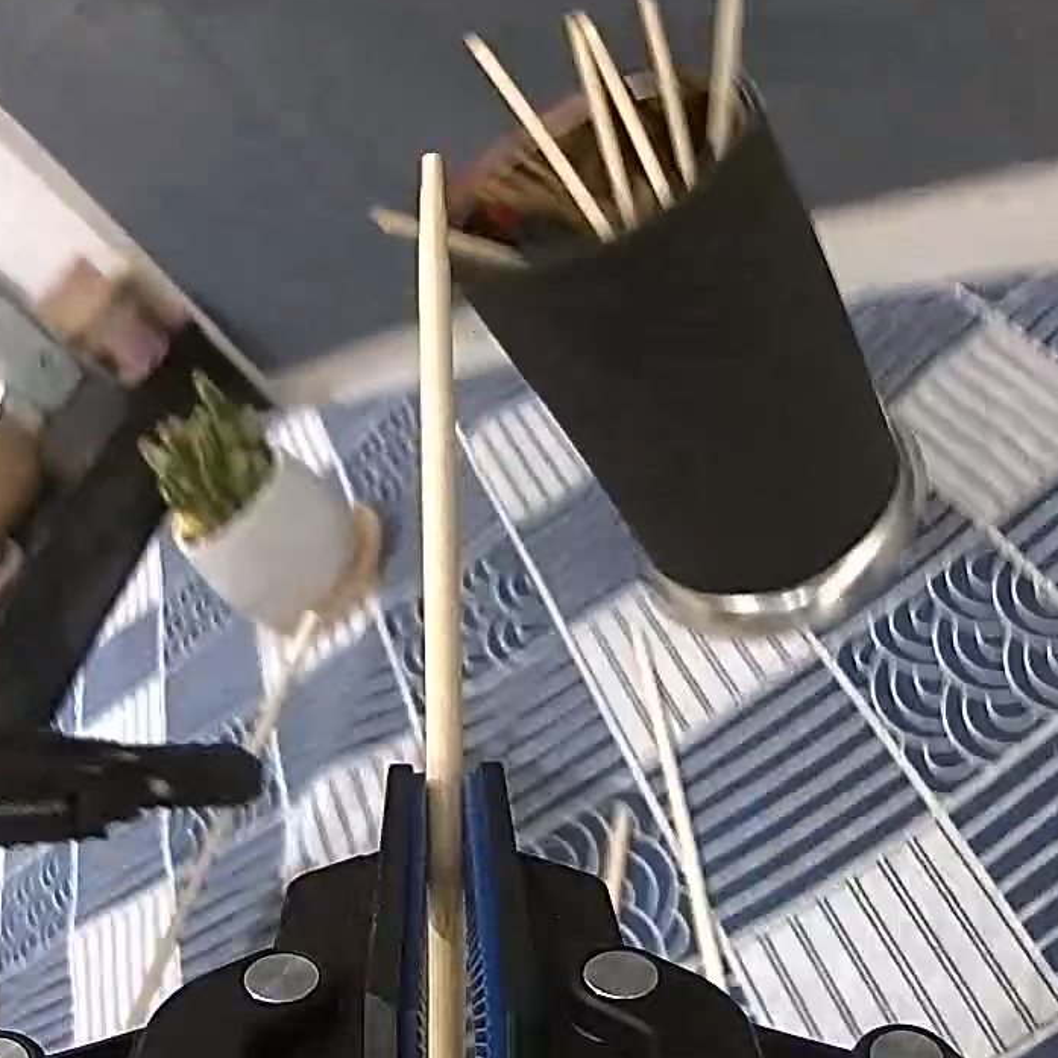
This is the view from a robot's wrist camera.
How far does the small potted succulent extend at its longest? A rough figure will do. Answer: Approx. 5 in
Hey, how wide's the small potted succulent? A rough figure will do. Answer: Approx. 3 in
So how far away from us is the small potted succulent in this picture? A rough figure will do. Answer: Approx. 17 in
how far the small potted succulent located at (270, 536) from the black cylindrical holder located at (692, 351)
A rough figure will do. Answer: Approx. 10 in
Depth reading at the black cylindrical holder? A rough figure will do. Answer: Approx. 9 in
